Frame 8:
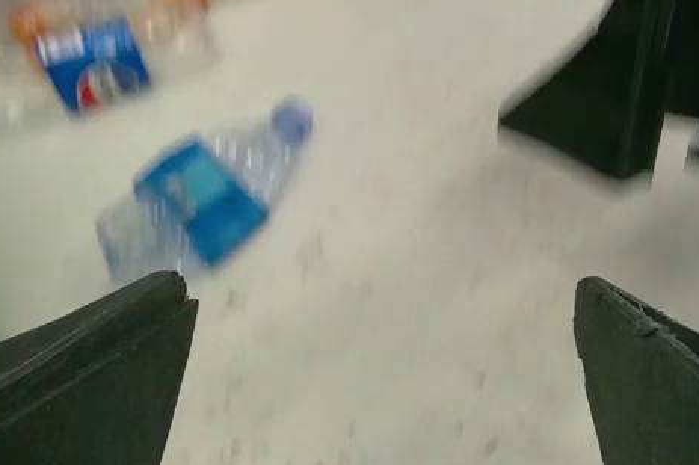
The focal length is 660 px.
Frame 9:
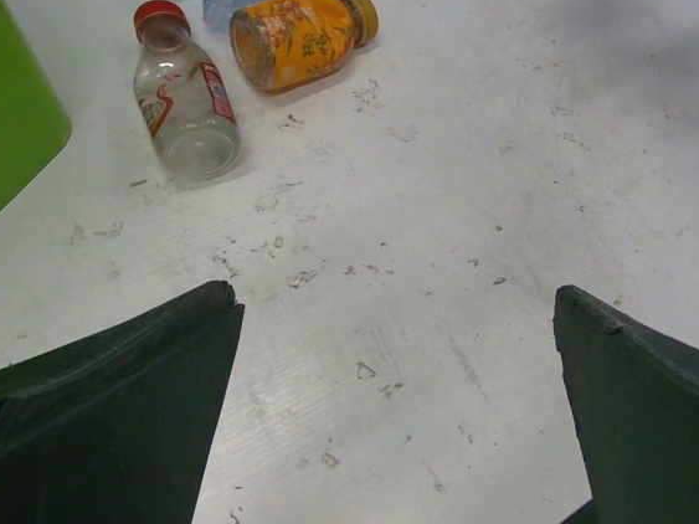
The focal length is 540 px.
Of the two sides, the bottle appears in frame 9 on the left.
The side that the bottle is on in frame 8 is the left.
